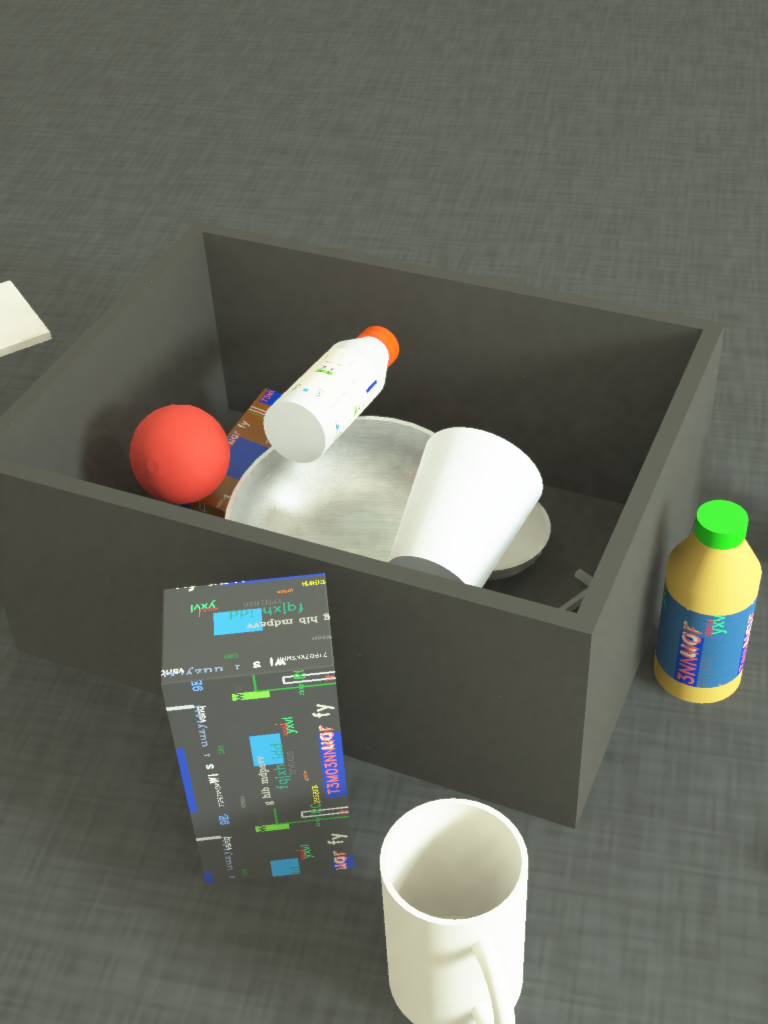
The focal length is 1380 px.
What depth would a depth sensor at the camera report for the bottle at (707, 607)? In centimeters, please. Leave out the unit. 83.3
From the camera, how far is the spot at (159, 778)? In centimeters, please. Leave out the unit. 86.4
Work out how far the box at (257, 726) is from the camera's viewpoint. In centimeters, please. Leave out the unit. 71.5
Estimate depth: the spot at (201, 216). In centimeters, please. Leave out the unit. 138.2
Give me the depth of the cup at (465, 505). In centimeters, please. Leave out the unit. 79.4
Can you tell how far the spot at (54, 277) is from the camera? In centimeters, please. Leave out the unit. 130.8
